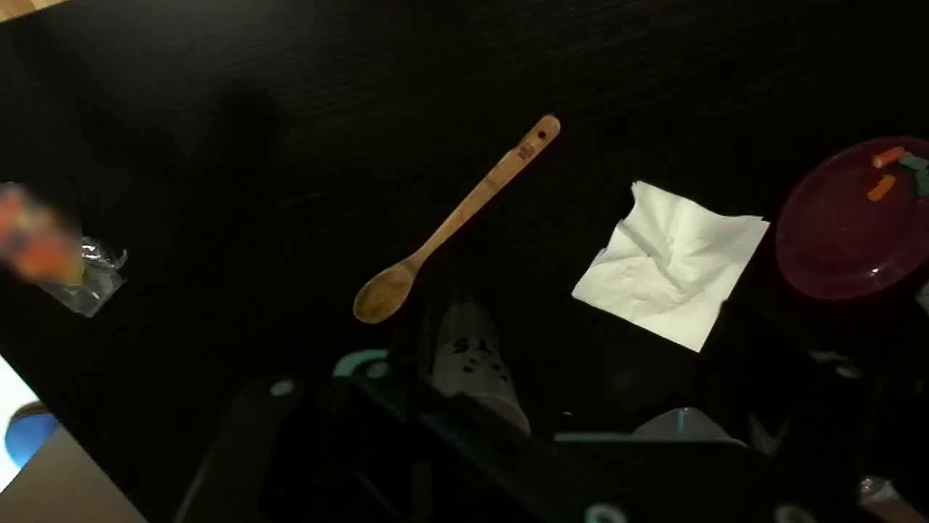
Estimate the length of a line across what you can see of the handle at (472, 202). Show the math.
Physical span ~ 21.0 cm
Edge pixels: (412, 262), (557, 119)
Apparent span = sqrt((557 - 412)**2 + (262 - 119)**2) = 204 px
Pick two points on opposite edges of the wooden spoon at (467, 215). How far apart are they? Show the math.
Physical span ~ 30.2 cm
Edge pixels: (358, 318), (559, 130)
Apparent span = sqrt((559 - 358)**2 + (318 - 130)**2) = 275 px
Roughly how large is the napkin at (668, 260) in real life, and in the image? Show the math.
Physical span ~ 15.1 cm
Edge pixels: (634, 323), (699, 205)
Apparent span = sqrt((699 - 634)**2 + (323 - 205)**2) = 135 px
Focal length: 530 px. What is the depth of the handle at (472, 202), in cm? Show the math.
Depth = focal length * physical span / apparent span = 530 * 21.0 / 204 = 54.6 cm
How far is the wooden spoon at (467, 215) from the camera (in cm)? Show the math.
Depth = focal length * physical span / apparent span = 530 * 30.2 / 275 = 58.2 cm
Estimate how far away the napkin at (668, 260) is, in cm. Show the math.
Depth = focal length * physical span / apparent span = 530 * 15.1 / 135 = 59.3 cm
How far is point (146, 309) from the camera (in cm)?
59.7
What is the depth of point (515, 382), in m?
0.66
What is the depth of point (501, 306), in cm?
61.0
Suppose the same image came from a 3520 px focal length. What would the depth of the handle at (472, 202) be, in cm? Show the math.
Depth = focal length * physical span / apparent span = 3520 * 21.0 / 204 = 362.4 cm
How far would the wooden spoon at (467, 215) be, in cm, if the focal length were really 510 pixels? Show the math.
Depth = focal length * physical span / apparent span = 510 * 30.2 / 275 = 56.0 cm
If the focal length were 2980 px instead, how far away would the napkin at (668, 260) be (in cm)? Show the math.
Depth = focal length * physical span / apparent span = 2980 * 15.1 / 135 = 333.3 cm
